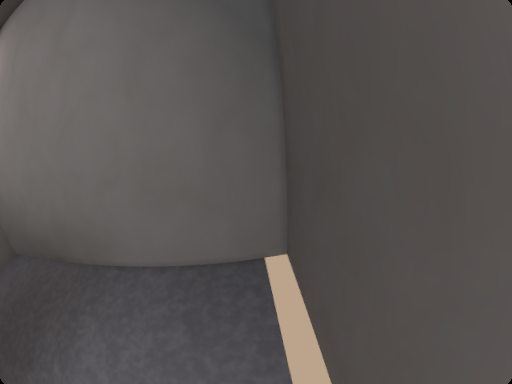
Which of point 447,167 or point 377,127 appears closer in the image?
point 447,167

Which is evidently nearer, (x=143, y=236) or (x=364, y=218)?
(x=364, y=218)

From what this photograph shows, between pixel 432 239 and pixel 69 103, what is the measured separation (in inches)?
51.70

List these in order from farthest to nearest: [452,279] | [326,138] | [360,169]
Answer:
[326,138]
[360,169]
[452,279]

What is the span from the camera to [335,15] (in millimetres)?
222

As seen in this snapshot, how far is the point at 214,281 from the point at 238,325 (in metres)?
0.293

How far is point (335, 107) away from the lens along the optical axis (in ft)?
1.093

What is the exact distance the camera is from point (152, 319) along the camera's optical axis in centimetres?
66.6

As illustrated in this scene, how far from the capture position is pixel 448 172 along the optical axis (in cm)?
12.0

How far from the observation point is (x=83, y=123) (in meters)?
0.620

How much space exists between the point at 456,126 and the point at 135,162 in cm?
98.2

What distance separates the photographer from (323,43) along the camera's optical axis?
30.0 cm

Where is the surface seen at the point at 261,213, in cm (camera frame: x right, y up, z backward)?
(2.7, -10.4, -92.1)

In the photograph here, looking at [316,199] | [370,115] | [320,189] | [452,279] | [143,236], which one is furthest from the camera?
[143,236]

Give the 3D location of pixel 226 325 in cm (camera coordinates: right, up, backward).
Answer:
(-12.5, -56.6, -66.6)

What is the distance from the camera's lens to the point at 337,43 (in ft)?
0.836

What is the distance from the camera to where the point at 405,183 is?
0.189m

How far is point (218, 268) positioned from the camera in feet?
3.248

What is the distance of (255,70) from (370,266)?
74.9cm

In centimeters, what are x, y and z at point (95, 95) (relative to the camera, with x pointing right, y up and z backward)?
(-74.3, 44.7, -58.1)

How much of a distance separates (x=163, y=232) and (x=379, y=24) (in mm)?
1093

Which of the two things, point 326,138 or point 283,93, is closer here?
point 326,138

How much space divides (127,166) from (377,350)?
106.3cm
